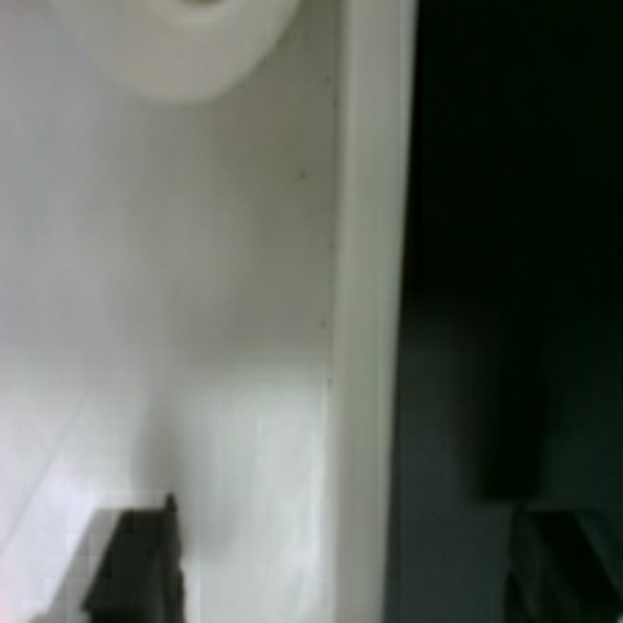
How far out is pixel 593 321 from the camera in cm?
9.1

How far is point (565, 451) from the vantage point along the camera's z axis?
0.10 m

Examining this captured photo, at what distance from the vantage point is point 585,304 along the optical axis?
0.297 ft
